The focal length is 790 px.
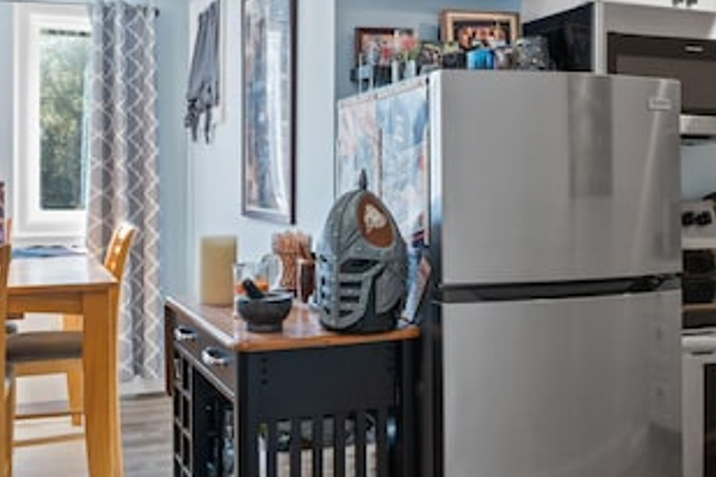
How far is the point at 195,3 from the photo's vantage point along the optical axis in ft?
14.5

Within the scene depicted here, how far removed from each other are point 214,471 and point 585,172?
1289mm

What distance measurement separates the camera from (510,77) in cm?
187

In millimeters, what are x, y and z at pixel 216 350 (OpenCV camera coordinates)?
(-364, 285, 2022)

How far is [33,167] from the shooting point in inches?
177

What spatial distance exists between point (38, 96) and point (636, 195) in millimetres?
3595

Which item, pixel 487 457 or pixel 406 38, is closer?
pixel 487 457

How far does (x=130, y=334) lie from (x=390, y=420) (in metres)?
2.97

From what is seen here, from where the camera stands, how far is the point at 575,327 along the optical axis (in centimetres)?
200

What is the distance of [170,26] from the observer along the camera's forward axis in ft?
15.4

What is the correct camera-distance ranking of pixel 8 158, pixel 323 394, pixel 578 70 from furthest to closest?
1. pixel 8 158
2. pixel 578 70
3. pixel 323 394

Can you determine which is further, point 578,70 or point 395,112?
point 578,70

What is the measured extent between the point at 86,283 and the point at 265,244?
78 cm

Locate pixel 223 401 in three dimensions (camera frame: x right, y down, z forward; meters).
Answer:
(-0.38, 0.46, 2.23)

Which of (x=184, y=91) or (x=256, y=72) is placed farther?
(x=184, y=91)

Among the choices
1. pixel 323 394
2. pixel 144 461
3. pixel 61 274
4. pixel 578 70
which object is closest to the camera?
pixel 323 394

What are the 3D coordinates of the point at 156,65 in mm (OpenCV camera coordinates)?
(-1217, -1041, 4626)

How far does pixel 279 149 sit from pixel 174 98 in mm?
1966

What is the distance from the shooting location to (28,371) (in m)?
3.05

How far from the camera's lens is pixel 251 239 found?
11.4 ft

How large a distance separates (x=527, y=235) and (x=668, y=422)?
0.67 m

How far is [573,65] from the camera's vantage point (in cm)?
249

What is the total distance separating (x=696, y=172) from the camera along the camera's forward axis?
313 centimetres
